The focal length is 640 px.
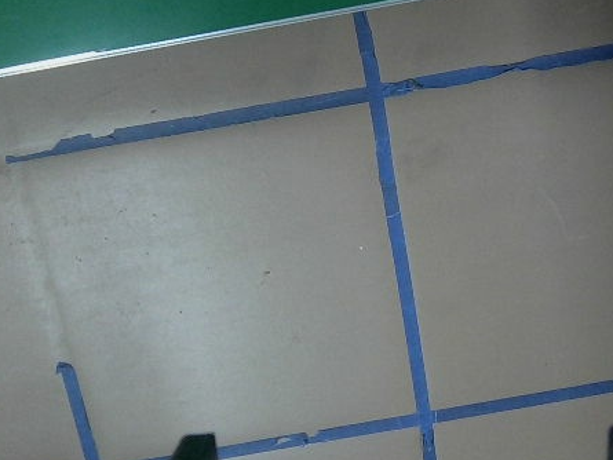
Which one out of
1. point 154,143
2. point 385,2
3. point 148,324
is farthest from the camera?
point 148,324

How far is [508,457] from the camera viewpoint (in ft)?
1.560

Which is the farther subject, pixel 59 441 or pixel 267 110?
pixel 59 441

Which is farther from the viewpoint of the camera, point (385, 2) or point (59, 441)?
point (59, 441)

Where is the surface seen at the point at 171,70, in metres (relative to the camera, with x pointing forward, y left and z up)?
(0.426, 0.088, 0.104)

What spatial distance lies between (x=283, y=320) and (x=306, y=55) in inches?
7.24

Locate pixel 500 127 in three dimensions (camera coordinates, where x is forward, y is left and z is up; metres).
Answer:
(0.423, -0.131, 0.069)

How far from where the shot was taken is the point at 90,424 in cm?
48.5

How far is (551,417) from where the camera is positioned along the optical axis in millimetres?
467

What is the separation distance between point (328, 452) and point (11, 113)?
0.324 metres

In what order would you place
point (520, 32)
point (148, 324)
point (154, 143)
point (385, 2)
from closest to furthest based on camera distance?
point (385, 2), point (520, 32), point (154, 143), point (148, 324)

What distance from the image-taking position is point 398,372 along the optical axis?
46.5 cm

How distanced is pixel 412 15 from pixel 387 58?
1.24 inches

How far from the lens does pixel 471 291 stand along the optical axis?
449 millimetres

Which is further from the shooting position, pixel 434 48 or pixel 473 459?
pixel 473 459

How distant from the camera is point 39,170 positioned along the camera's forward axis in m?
0.445

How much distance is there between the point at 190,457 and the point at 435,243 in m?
0.329

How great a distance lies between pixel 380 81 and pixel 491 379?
0.229 meters

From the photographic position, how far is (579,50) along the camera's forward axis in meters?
0.409

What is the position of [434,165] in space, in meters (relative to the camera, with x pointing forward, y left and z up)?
(0.431, -0.087, 0.044)

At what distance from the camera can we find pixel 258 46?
420mm

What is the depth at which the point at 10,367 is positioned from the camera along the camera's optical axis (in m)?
0.477

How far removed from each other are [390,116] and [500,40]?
8.8 cm
